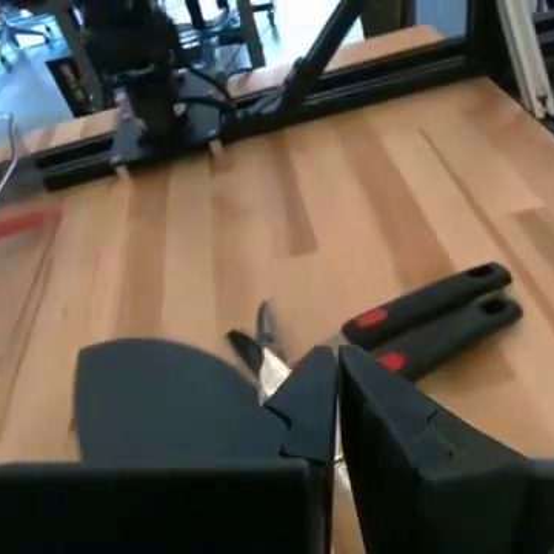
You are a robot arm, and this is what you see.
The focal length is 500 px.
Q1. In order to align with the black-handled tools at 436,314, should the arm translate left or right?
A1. Right

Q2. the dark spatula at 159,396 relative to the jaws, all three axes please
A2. Left by 8.5 cm, then down by 9.9 cm, then forward by 14.2 cm

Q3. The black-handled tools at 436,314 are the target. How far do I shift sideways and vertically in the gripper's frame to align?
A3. Right by 7.9 cm, then down by 7.0 cm

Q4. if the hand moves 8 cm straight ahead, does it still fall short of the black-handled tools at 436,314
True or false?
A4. True

